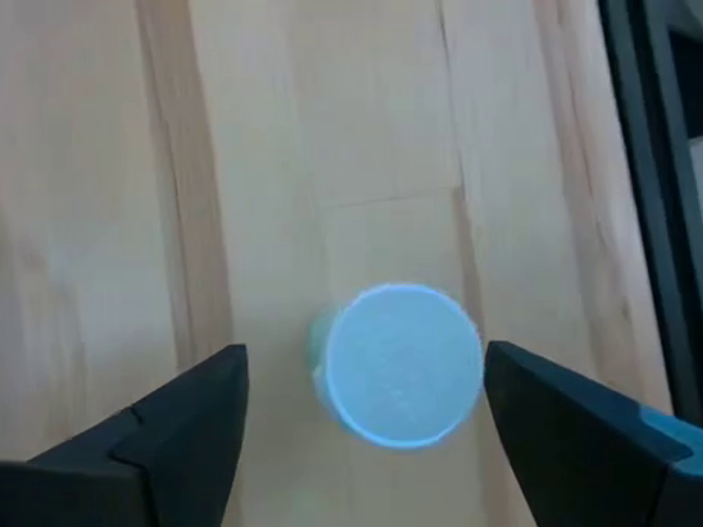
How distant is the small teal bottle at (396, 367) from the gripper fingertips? Approx. 0.035 m
